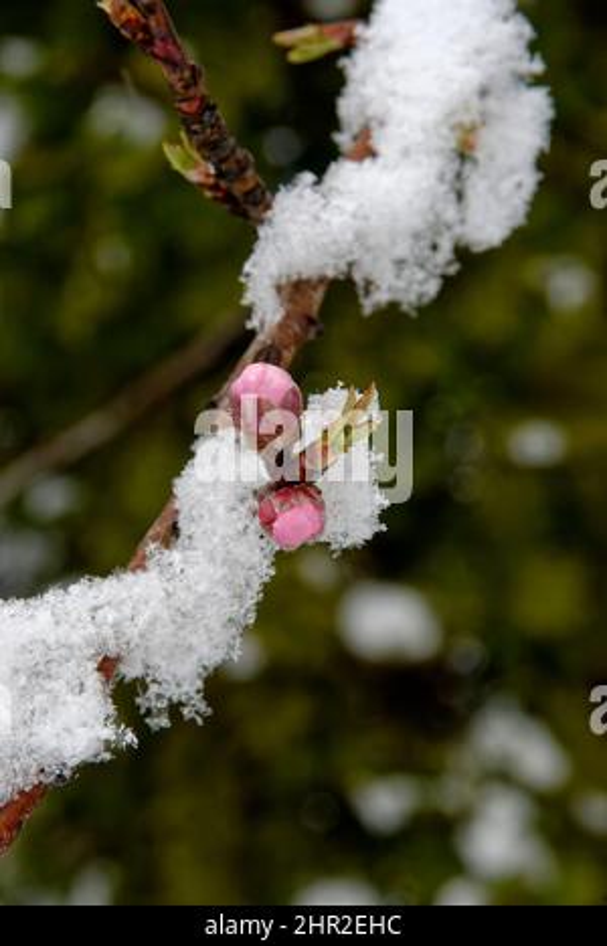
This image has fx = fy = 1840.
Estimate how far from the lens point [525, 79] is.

About 36.9 centimeters.

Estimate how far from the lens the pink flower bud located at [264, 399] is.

About 26.5 centimeters.

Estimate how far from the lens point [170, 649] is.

About 27.0 centimeters.

